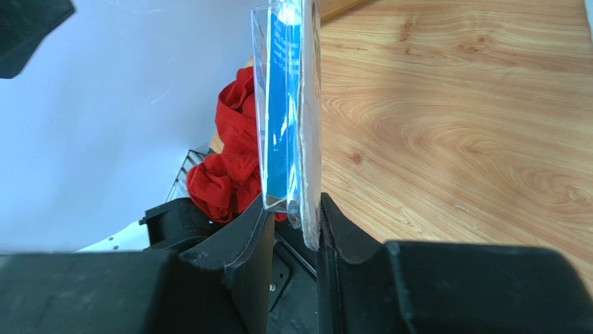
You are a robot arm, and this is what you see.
Q1. Okay, pixel (205, 218) versus pixel (558, 198): which one's closer to the camera?
A1. Pixel (558, 198).

Q2. What's the camera depth reading for pixel (192, 147)?
A2. 67.9 cm.

Q3. which one is more distant pixel (63, 101) or pixel (467, 200)
A3. Pixel (63, 101).

Q4. Not the pixel distance, the real one: how far is pixel (192, 147) from pixel (558, 198)?
A4. 62.8 cm.

Q5. What's the range from the camera to pixel (187, 127)?
A5. 65.2 cm.

